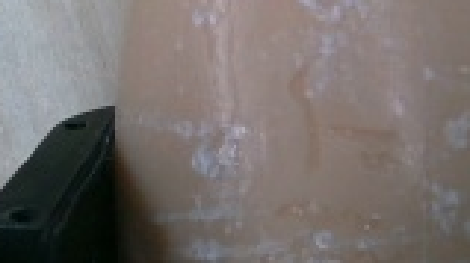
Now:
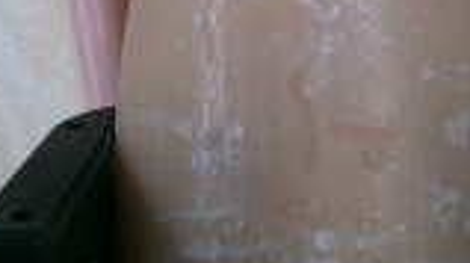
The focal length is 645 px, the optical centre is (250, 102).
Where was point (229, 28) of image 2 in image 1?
moved
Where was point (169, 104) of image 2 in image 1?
moved
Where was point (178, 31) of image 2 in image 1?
moved
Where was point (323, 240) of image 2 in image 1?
moved
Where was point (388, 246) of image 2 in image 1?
moved
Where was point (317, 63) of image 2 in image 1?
moved
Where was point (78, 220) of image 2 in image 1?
on the gripper
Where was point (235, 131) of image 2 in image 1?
moved
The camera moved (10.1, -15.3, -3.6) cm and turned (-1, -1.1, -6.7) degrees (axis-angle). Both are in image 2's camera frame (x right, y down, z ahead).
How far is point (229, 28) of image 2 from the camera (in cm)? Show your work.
In image 1: it moved, so can't triangulate
Depth ~ 7.2 cm
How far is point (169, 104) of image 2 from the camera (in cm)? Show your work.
In image 1: it moved, so can't triangulate
Depth ~ 7.4 cm
